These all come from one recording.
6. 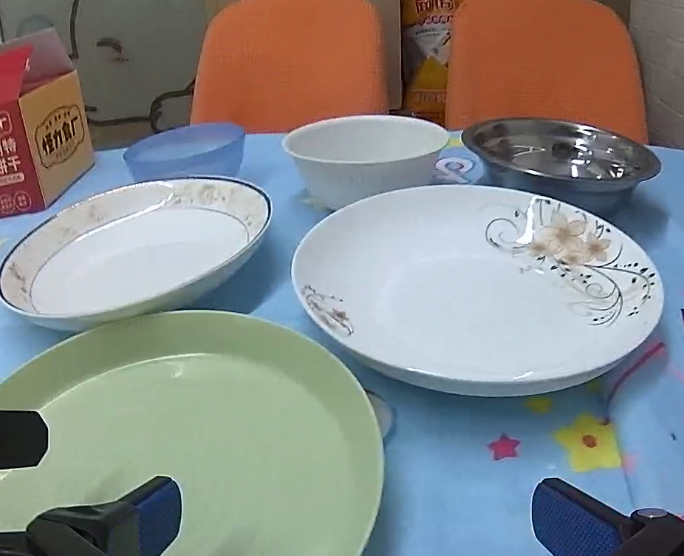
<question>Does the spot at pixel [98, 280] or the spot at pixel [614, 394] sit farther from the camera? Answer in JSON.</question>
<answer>{"estimate": "spot at pixel [98, 280]"}</answer>
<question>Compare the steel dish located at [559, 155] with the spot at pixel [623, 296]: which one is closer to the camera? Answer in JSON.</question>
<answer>{"estimate": "spot at pixel [623, 296]"}</answer>
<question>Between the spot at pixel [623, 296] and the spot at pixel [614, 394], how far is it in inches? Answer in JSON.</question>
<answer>{"estimate_in": 2.5}</answer>
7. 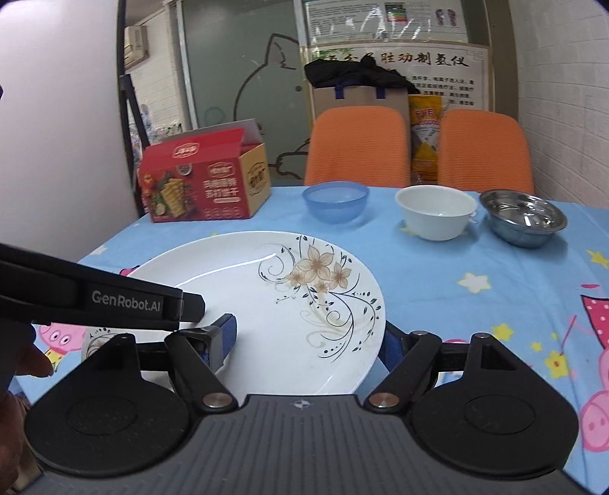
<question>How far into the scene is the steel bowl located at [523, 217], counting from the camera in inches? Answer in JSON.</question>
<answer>{"estimate_in": 13.1}</answer>
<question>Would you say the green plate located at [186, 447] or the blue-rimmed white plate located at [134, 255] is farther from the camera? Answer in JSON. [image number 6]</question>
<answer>{"estimate": "blue-rimmed white plate"}</answer>
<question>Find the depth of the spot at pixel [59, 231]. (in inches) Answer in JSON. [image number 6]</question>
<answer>{"estimate_in": 13.7}</answer>
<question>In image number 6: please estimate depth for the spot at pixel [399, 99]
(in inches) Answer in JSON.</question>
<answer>{"estimate_in": 46.7}</answer>
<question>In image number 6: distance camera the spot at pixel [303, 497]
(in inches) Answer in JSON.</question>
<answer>{"estimate_in": 7.0}</answer>
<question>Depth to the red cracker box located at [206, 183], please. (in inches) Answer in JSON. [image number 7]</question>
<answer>{"estimate_in": 17.9}</answer>
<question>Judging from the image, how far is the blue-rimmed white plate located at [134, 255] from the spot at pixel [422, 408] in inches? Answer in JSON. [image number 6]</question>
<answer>{"estimate_in": 8.7}</answer>
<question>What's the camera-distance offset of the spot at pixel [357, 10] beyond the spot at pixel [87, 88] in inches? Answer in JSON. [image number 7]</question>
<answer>{"estimate_in": 20.6}</answer>
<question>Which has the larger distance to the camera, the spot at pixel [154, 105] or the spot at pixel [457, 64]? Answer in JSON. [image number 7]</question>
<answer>{"estimate": "spot at pixel [154, 105]"}</answer>
